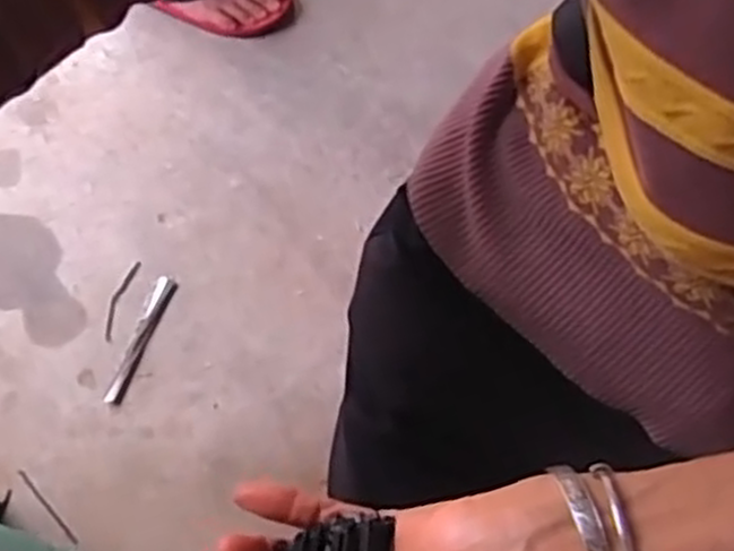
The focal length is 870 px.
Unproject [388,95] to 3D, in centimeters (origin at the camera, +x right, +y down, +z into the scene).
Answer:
(2.8, -23.8, 118.3)

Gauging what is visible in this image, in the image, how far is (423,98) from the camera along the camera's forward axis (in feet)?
3.87

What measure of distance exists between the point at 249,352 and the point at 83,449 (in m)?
0.23

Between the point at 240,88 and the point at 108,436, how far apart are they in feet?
1.61

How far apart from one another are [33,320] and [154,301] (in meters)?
0.15

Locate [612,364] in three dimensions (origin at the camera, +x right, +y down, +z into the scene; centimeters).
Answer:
(12.6, 4.6, 44.8)

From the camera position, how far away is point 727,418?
421 mm

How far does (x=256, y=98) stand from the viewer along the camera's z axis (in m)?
1.18

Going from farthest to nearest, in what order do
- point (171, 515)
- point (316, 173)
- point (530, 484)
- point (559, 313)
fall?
point (316, 173), point (171, 515), point (559, 313), point (530, 484)

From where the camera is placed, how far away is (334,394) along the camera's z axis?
1080 mm

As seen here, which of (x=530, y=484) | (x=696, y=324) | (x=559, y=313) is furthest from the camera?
(x=559, y=313)

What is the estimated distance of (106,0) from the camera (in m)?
0.38

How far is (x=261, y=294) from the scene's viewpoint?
1.11 m

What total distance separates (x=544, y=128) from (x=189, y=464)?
749mm

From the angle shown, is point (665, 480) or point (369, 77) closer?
point (665, 480)

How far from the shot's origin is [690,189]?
1.074ft

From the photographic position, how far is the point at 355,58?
119.4 centimetres

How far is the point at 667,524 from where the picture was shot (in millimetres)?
296

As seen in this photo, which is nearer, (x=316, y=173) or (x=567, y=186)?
(x=567, y=186)

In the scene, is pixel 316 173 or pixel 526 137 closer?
pixel 526 137

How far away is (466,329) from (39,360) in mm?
736

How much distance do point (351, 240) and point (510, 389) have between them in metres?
0.63

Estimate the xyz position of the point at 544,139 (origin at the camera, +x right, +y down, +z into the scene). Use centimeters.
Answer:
(8.5, -6.5, 42.7)
